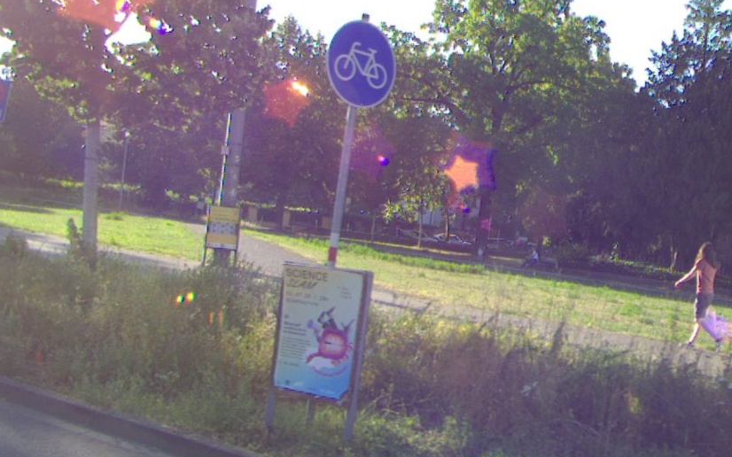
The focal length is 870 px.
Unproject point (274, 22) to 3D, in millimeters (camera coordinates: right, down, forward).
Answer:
(-1269, -2905, 13552)

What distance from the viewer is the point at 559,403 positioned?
6950mm

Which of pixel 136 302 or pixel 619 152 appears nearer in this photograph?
pixel 136 302

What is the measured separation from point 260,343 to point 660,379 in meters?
3.59

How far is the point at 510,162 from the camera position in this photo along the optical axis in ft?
154

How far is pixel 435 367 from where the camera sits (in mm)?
9031

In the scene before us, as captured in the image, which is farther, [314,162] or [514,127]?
[314,162]

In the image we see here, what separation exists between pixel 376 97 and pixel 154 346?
336cm

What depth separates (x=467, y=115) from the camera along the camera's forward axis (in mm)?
57098

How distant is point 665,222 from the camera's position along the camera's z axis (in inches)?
1681

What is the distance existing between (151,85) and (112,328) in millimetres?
4503

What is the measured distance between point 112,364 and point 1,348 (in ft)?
2.72

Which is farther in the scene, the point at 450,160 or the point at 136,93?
the point at 450,160

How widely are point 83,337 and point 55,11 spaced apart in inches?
219

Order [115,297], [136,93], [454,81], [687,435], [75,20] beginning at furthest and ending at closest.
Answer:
1. [454,81]
2. [136,93]
3. [75,20]
4. [115,297]
5. [687,435]

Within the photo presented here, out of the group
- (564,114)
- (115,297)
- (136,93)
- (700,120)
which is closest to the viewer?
(115,297)

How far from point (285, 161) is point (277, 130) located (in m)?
2.10

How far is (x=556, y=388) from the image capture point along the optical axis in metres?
6.94

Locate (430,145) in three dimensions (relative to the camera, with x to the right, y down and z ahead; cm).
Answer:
(373, -454, 5029)

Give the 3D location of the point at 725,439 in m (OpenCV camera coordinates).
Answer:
(2.72, 1.55, 6.24)

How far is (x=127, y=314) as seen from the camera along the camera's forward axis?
974cm

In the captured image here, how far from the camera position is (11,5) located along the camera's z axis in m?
13.6

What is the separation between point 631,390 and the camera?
6611mm
